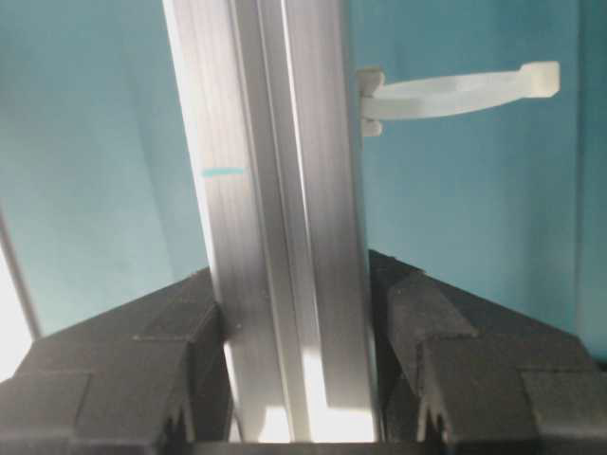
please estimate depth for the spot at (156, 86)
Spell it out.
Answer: Four hundred seventy-nine millimetres
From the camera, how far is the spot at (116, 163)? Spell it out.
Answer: Five hundred two millimetres
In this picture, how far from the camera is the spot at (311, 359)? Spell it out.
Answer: One hundred sixteen millimetres
